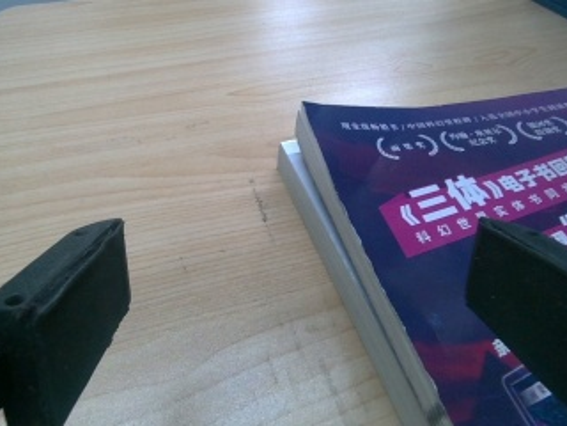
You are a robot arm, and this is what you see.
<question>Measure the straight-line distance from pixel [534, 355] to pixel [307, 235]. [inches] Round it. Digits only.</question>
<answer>4</answer>
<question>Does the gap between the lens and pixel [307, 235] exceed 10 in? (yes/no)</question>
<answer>No</answer>
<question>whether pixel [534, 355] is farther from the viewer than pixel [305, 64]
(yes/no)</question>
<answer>No</answer>
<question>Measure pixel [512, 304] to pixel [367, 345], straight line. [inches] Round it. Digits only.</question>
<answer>3</answer>
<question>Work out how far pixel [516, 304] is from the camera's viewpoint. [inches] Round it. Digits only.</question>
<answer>3</answer>
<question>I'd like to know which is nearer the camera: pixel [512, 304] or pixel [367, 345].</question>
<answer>pixel [512, 304]</answer>
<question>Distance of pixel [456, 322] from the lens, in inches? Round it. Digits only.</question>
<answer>5</answer>
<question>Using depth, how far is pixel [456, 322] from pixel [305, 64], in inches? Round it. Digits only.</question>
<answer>9</answer>
